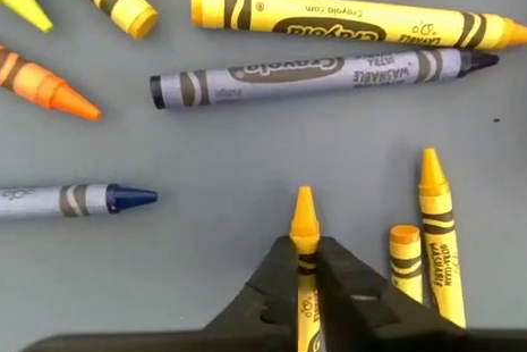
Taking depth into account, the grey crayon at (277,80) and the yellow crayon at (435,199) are 5.5 centimetres apart.
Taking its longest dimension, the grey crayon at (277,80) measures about 9.0 centimetres.
